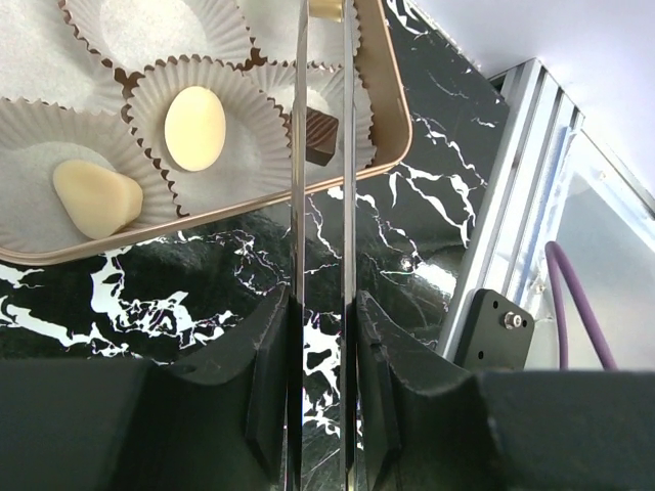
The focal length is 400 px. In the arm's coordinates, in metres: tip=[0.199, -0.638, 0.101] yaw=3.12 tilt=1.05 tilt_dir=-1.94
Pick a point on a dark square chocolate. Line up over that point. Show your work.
Dark square chocolate: pixel (314, 136)
Going straight down, the gripper lands at: (249, 295)
Gap right in the picture ≈ 0.027 m
Gap up in the picture ≈ 0.088 m
Picture right, in the arm's axes = (cos(yaw), sin(yaw)) = (cos(3.12), sin(3.12)) = (-1.000, 0.022)
Picture up, in the arm's axes = (-sin(yaw), cos(yaw)) = (-0.022, -1.000)
Move = gap right × picture right + gap up × picture up = 0.027 × (-1.000, 0.022) + 0.088 × (-0.022, -1.000) = (-0.029, -0.087) m
Goal = tip + move = (0.199, -0.638) + (-0.029, -0.087) = (0.170, -0.725) m
Distance to move = √((-0.029)² + (-0.087)²) = 0.092 m
Already lined up (within 0.02 m)? 0.092 ≥ 0.02, so no
